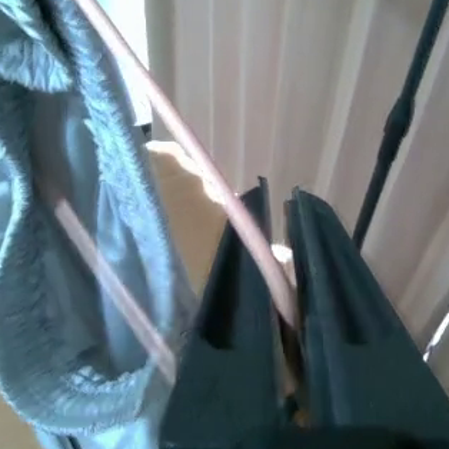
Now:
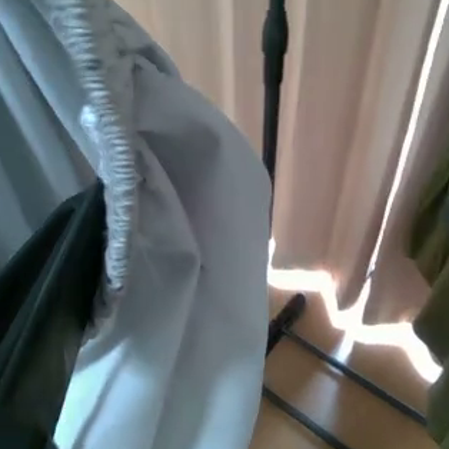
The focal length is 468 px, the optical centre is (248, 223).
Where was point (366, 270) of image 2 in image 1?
[428, 344]
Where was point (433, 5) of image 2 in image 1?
out of view
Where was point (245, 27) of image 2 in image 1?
[363, 94]
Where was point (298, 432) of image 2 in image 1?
out of view
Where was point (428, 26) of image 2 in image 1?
out of view
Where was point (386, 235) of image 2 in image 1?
out of view
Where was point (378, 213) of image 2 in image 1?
out of view
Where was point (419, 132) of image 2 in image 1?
out of view
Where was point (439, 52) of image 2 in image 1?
out of view
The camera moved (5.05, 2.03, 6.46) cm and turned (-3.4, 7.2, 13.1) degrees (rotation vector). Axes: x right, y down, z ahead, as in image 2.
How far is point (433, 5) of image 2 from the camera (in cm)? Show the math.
Same point in image 1: out of view, so can't triangulate
Depth: about 64.1 cm
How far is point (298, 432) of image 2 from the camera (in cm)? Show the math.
Same point in image 1: out of view, so can't triangulate
Depth: about 101.3 cm
